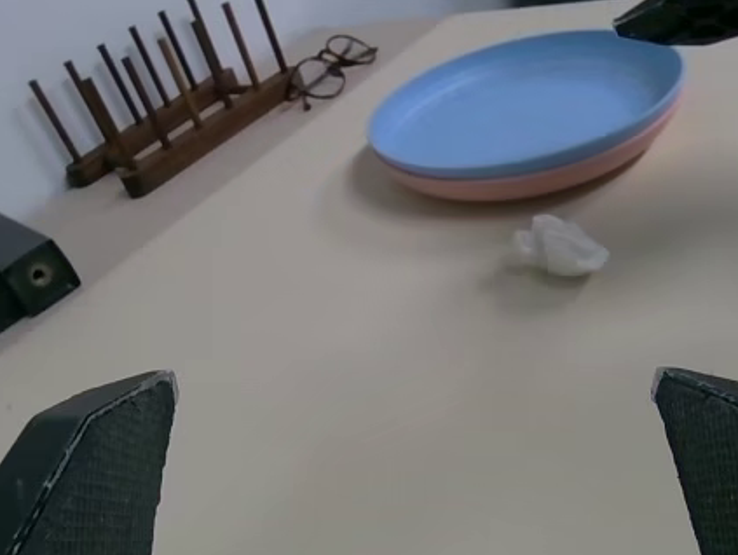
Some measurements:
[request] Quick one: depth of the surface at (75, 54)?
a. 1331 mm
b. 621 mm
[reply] b.
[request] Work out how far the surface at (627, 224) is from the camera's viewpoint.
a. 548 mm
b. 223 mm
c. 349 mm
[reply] c.
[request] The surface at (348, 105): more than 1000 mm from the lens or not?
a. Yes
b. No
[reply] b.
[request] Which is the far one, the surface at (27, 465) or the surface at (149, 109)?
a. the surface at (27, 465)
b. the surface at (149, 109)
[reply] b.
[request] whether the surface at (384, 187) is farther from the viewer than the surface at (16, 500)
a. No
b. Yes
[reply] b.
